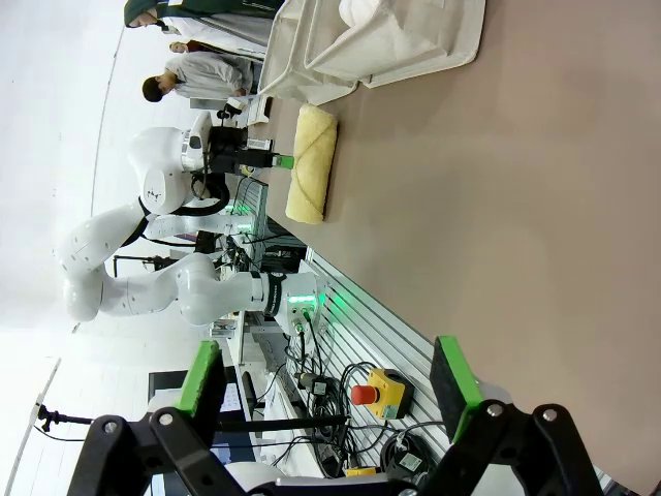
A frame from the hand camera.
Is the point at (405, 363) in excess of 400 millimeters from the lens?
Yes
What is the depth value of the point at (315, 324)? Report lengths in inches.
41.6 inches, roughly.
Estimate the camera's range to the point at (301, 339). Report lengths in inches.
41.8 inches.
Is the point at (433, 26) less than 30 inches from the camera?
Yes
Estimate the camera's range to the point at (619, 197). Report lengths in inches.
I'd say 8.6 inches.
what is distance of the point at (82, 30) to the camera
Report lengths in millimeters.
Approximately 3991 millimeters.
